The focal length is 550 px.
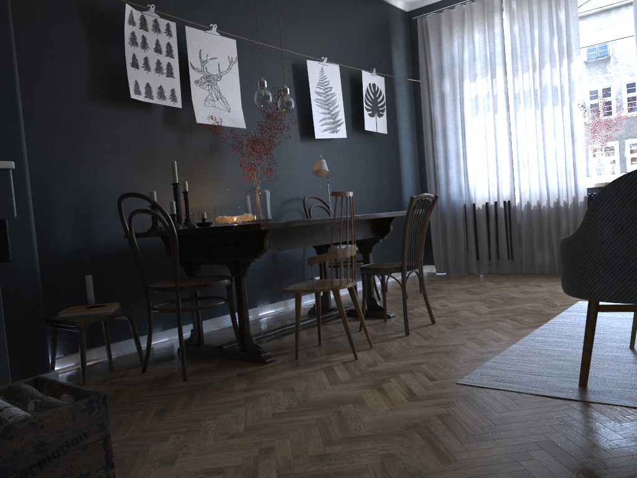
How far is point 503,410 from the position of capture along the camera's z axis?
1.94m

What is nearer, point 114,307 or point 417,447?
point 417,447

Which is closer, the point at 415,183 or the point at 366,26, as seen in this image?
the point at 366,26

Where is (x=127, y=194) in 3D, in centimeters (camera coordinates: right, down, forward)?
(-90, -25, 262)

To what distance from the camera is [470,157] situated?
576 cm

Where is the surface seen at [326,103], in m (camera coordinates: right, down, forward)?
(0.07, -1.27, 4.85)

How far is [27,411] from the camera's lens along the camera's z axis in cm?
140

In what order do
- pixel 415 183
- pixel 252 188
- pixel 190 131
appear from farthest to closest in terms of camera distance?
pixel 415 183, pixel 252 188, pixel 190 131

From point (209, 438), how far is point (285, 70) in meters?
3.42

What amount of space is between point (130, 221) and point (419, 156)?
13.8 ft

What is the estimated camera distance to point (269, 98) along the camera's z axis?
336 cm

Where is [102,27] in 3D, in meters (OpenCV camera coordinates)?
(-1.29, -1.32, 3.30)

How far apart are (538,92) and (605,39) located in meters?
0.77

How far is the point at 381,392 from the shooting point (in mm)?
2242

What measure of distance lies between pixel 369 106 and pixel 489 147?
51.4 inches

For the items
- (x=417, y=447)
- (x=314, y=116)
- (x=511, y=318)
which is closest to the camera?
(x=417, y=447)

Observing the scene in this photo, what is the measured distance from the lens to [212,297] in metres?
3.04

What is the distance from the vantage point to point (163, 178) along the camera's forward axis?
3609 millimetres

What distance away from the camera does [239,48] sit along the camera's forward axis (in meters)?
4.18

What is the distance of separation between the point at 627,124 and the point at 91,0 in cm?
464

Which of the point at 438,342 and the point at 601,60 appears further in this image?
the point at 601,60

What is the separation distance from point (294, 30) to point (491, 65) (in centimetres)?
208

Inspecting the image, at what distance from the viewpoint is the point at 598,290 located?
1.93m
